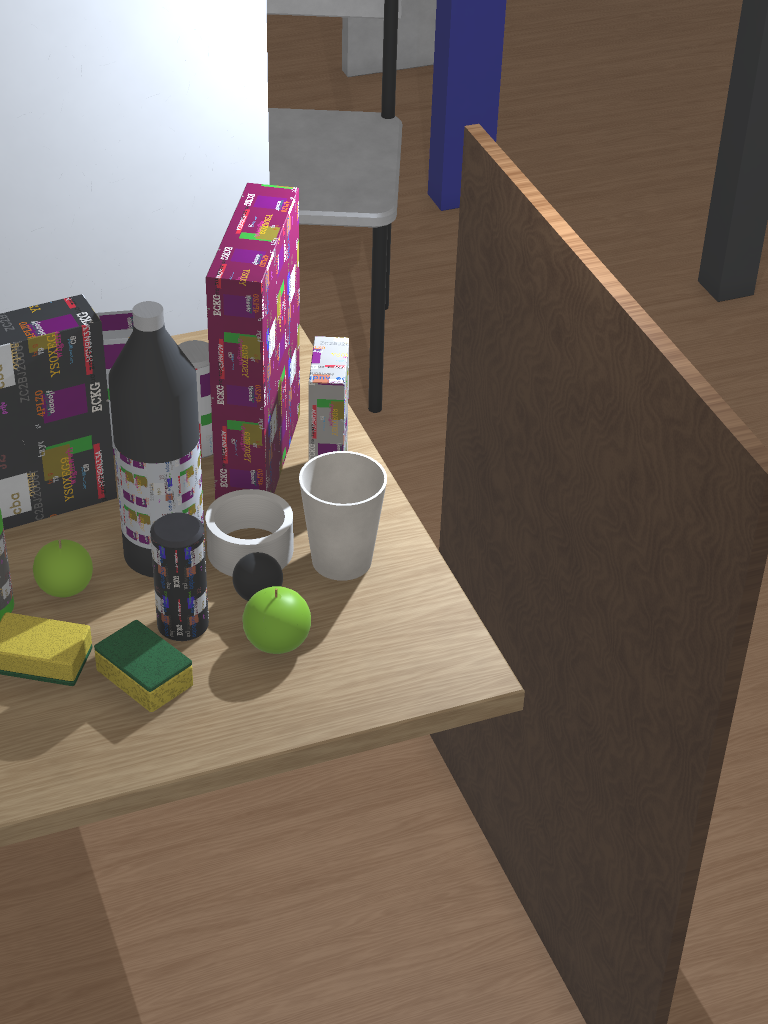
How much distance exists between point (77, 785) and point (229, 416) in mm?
443

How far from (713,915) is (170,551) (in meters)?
1.282

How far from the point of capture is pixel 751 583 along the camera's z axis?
179.8cm

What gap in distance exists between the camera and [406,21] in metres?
4.745

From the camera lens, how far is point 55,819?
1655mm

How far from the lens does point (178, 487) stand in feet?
6.015

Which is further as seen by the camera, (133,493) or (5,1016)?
(5,1016)

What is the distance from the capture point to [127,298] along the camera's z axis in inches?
92.63

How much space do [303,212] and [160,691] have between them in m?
1.748

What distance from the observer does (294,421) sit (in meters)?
2.101

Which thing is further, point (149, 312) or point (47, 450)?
point (47, 450)

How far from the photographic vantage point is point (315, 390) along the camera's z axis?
1.899 m

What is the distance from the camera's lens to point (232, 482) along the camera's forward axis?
1.960 metres

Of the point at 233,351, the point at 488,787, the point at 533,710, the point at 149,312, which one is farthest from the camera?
the point at 488,787

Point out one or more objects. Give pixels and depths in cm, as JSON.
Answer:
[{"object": "sponge", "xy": [43, 648], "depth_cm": 177.0}, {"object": "box", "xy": [328, 396], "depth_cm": 190.3}]

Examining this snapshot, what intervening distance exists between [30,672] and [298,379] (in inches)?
20.28

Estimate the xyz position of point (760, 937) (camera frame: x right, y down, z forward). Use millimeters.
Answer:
(556, 628, 2632)

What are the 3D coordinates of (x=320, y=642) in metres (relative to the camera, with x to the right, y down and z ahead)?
(-0.065, 0.134, 1.833)
